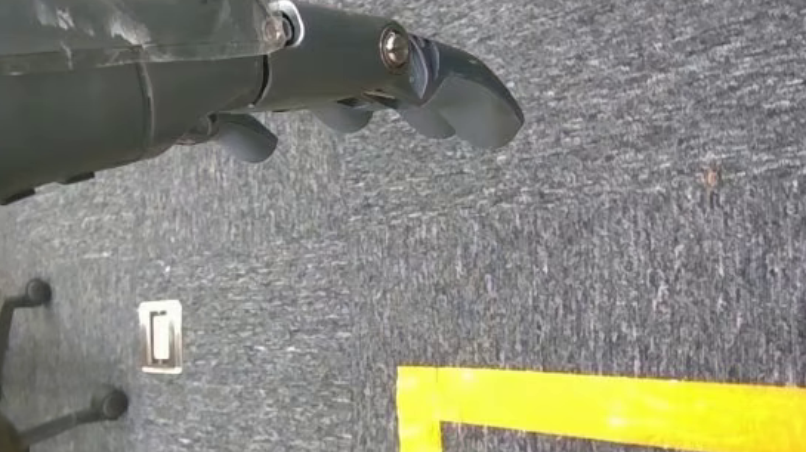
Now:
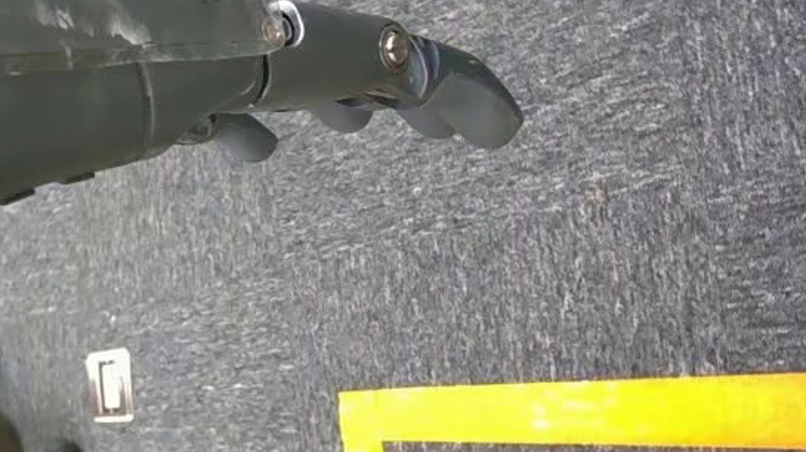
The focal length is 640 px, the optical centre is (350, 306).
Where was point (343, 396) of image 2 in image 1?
[402, 370]
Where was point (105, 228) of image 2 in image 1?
[165, 175]
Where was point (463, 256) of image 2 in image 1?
[547, 233]
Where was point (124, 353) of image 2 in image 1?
[177, 305]
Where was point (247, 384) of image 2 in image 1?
[301, 348]
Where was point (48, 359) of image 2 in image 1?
[100, 304]
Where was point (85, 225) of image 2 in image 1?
[144, 171]
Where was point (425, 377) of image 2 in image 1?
[492, 359]
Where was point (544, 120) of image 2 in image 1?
[655, 90]
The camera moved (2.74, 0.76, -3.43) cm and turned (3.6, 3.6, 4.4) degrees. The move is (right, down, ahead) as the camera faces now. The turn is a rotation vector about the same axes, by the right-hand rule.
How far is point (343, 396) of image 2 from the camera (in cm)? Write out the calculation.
Match in image 1: (402, 370)
Lens distortion: small
Without the rotation = (402, 370) rotated by (-3.6, -3.6, -4.4) degrees = (368, 408)
Disparity in x = 368 − 343 = 25 px
Pixels from centre = 368 − 350 = 18 px
Depth = (focal length × move right − pixels from centre × move ahead) / disparity = (640 × 2.74 − 18 × (-3.43)) / 25 = (1753.6 − (-61.74)) / 25 = 1815.34 / 25 = 72.6 cm
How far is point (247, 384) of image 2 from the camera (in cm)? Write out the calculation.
Match in image 1: (301, 348)
Lens distortion: small
Without the rotation = (301, 348) rotated by (-3.6, -3.6, -4.4) degrees = (265, 394)
Disparity in x = 265 − 247 = 18 px
Pixels from centre = 265 − 350 = -85 px
Depth = (focal length × move right − pixels from centre × move ahead) / disparity = (640 × 2.74 − (-85) × (-3.43)) / 18 = (1753.6 − 291.55) / 18 = 1462.05 / 18 = 81.2 cm
